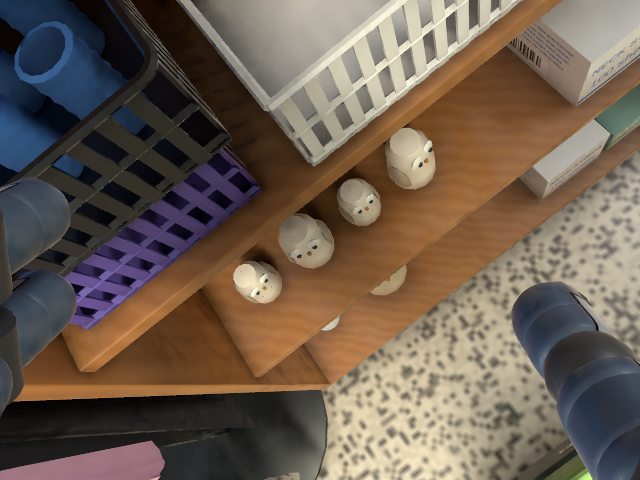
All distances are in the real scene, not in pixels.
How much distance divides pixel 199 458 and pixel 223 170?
0.81 m

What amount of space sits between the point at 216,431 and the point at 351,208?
0.35 metres

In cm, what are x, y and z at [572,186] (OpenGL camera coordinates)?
(43.0, 9.1, -90.2)

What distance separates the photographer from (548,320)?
4.56 inches

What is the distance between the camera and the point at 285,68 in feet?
1.18

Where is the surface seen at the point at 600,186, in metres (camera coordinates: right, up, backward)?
(0.512, 0.098, -0.966)

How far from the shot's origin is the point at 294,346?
0.62 m

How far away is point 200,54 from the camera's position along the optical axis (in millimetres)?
387

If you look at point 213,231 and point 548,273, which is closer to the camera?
point 213,231

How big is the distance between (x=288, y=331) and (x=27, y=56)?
0.44m

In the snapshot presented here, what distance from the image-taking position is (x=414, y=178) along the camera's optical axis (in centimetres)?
58.9

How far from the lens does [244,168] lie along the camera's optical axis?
0.34 metres

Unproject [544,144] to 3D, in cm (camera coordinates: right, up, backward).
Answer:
(25.6, 10.9, -60.3)

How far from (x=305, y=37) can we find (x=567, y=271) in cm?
76.3

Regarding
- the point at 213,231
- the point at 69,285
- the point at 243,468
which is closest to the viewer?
the point at 69,285

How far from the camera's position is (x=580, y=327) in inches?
4.37

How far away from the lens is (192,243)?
345mm

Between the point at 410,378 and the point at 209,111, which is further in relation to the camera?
the point at 410,378

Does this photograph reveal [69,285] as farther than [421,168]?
No

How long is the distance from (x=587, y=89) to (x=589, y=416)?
1.894ft

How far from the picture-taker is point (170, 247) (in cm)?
34.9

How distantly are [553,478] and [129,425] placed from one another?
54.2cm

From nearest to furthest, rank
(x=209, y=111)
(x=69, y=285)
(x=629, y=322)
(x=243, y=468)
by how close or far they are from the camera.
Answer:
1. (x=69, y=285)
2. (x=209, y=111)
3. (x=629, y=322)
4. (x=243, y=468)
